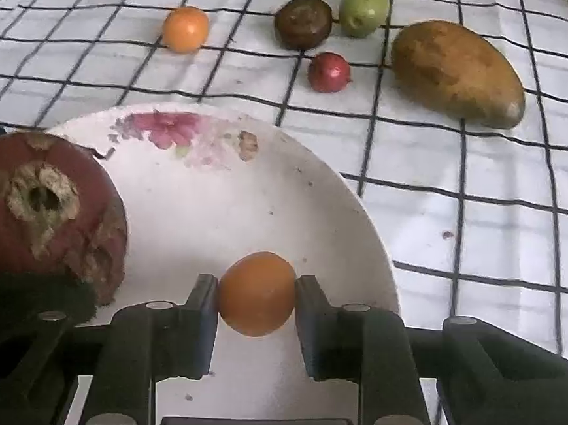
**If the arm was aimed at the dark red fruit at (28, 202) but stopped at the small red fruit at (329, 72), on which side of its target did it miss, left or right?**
Right

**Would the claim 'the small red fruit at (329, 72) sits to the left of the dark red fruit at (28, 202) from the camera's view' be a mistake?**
Yes

